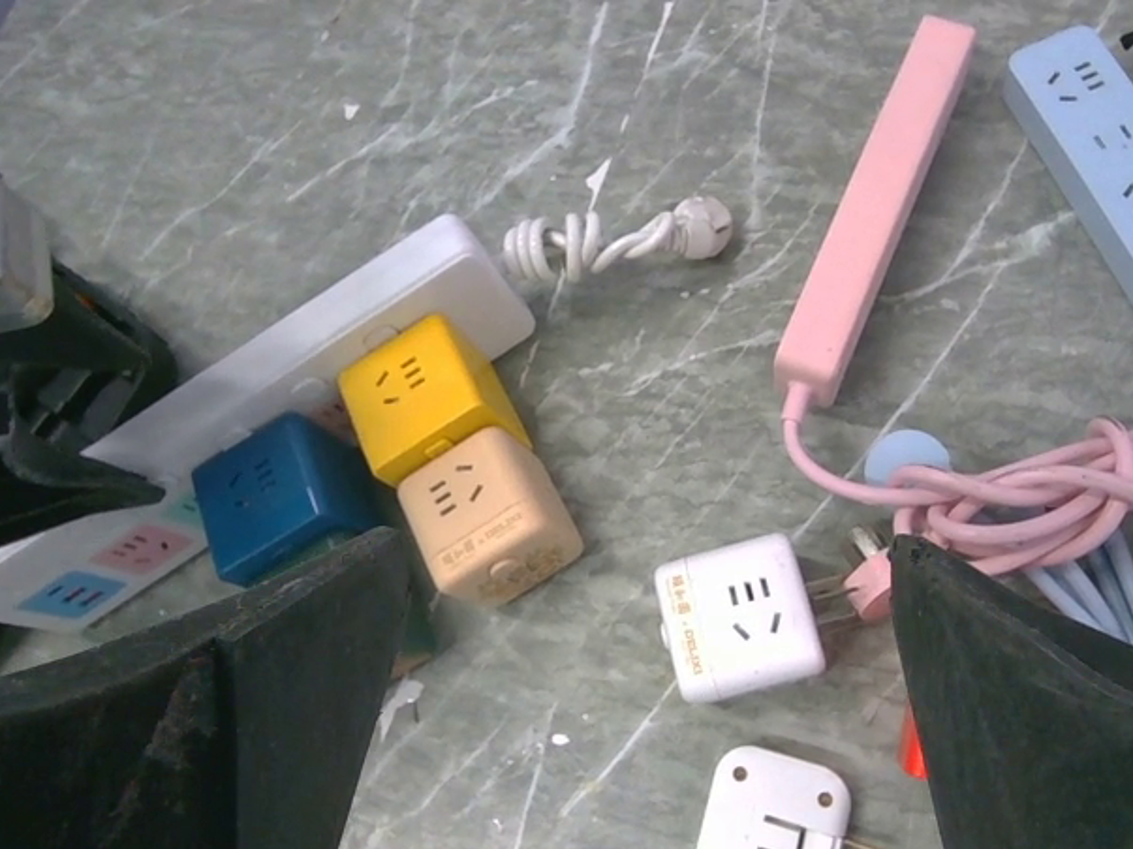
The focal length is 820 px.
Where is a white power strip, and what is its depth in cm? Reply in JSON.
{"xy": [44, 583], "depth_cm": 39.1}
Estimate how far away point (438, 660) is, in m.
0.396
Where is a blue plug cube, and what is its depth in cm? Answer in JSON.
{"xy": [288, 487], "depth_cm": 36.5}
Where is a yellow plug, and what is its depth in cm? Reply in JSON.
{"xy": [419, 389], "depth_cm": 36.6}
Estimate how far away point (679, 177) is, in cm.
44.8
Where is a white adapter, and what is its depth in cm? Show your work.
Pixel: (741, 639)
Edges: (664, 639), (808, 600)
Span in pixels = √((808 - 664)² + (639 - 600)²) = 149 px
Physical span ≈ 5.8 cm
Distance from the camera = focal length × physical span / span in pixels = 820 × 5.8 / 149 = 31.9 cm
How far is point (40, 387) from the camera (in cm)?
45.9
